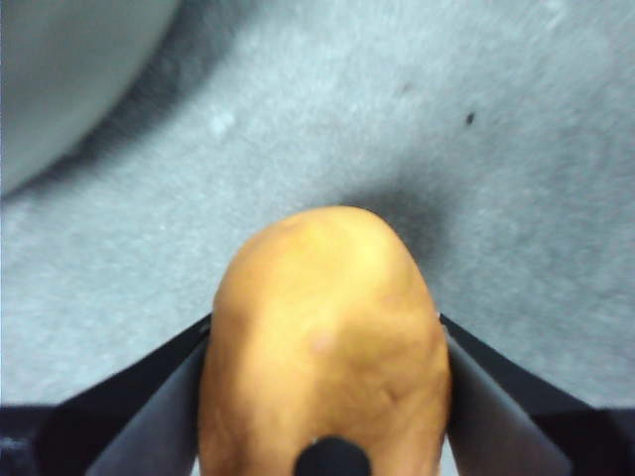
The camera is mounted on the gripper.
Quick one: depth of the orange-brown potato @ (x=323, y=326)? A rough figure will do. Spell it out. -> Eight centimetres.
Looking at this photo, what's the depth of the point at (x=526, y=315)? A rough figure will do. Spell it out. -> Fifteen centimetres.
From the camera, how far is the point at (x=342, y=317)? A rough figure will do. Spell it out. -> Eight centimetres.
Depth reading at the point at (x=183, y=26)? A rough figure will do. Spell it out. -> Sixteen centimetres.
How distant is the point at (x=526, y=315) from the orange-brown potato @ (x=323, y=326)? A rough figure will do. Spell it out. -> Ten centimetres.
Kindly provide the distance between the point at (x=158, y=416) and the point at (x=183, y=26). A rough figure will do. Spell it out. -> Fourteen centimetres.
distance camera the point at (x=486, y=33)
A rough figure will do. Spell it out. -> Sixteen centimetres.
